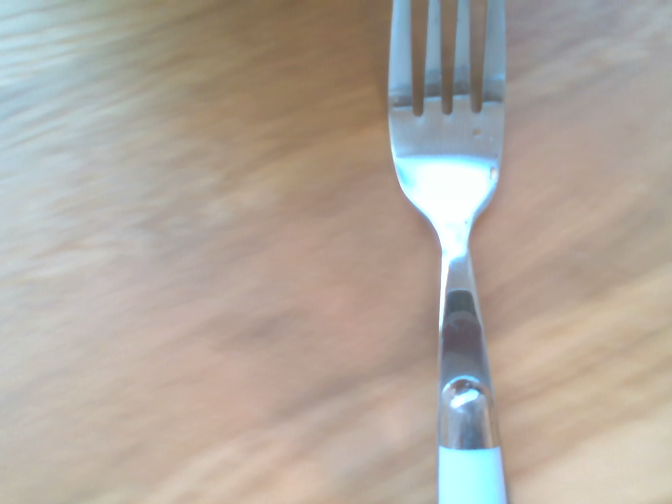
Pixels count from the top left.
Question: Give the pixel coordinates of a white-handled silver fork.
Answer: (453, 243)

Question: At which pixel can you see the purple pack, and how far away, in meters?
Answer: The camera can't see the purple pack from here.

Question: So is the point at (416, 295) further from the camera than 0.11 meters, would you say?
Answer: yes

